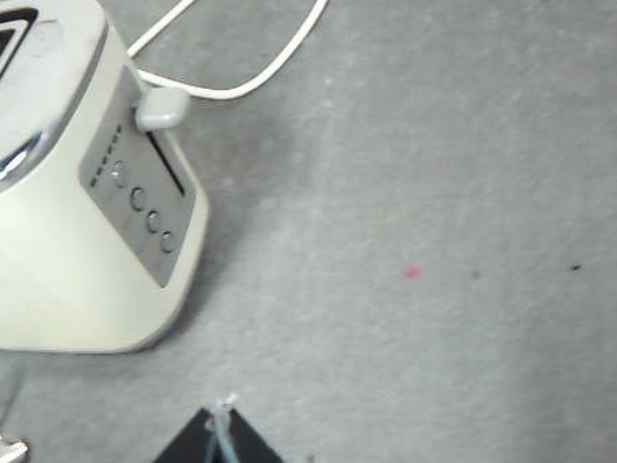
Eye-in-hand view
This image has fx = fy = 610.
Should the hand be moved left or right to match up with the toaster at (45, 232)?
left
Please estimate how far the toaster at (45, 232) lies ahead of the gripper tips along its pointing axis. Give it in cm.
about 18.0 centimetres
